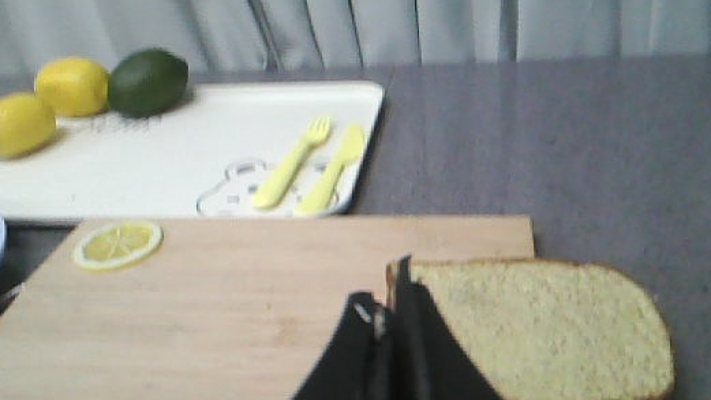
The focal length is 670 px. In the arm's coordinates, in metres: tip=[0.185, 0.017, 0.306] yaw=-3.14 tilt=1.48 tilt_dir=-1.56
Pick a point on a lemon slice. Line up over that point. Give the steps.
Lemon slice: at (118, 243)
Spot straight below the gripper: below the image
Offset right in the image ≈ -0.207 m
Offset up in the image ≈ 0.305 m
Image right, in the arm's axes = (cos(yaw), sin(yaw)) = (cos(-3.14), sin(-3.14)) = (-1.000, -0.002)
Image up, in the arm's axes = (-sin(yaw), cos(yaw)) = (0.002, -1.000)
Move = offset right × image right + offset up × image up = -0.207 × (-1.000, -0.002) + 0.305 × (0.002, -1.000) = (0.208, -0.305) m
Target = tip + move = (0.185, 0.017) + (0.208, -0.305) = (0.393, -0.288) m
Length of the move = √(0.208² + (-0.305)²) = 0.369 m
Already lined up (within 0.02 m)? 0.369 ≥ 0.02, so no
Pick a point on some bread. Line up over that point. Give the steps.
Bread: at (546, 339)
Spot straight below the gripper: below the image
Offset right in the image ≈ 0.063 m
Offset up in the image ≈ 0.175 m
Image right, in the arm's axes = (cos(yaw), sin(yaw)) = (cos(-3.14), sin(-3.14)) = (-1.000, -0.002)
Image up, in the arm's axes = (-sin(yaw), cos(yaw)) = (0.002, -1.000)
Move = offset right × image right + offset up × image up = 0.063 × (-1.000, -0.002) + 0.175 × (0.002, -1.000) = (-0.063, -0.175) m
Target = tip + move = (0.185, 0.017) + (-0.063, -0.175) = (0.122, -0.158) m
Length of the move = √((-0.063)² + (-0.175)²) = 0.186 m
Already lined up (within 0.02 m)? 0.186 ≥ 0.02, so no
